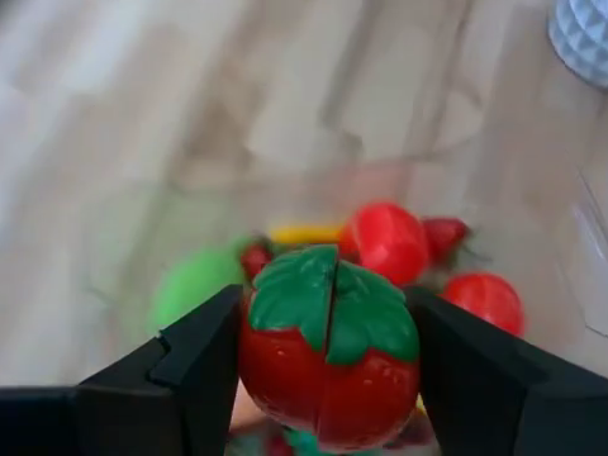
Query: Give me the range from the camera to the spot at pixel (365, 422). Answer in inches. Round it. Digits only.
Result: 3
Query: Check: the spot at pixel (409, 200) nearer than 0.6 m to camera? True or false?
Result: True.
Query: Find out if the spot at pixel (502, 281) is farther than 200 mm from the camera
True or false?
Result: True.
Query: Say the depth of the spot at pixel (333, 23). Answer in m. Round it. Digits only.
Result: 0.38
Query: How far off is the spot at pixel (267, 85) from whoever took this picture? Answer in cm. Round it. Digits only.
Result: 35
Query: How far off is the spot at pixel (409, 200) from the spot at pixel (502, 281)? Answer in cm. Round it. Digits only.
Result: 9
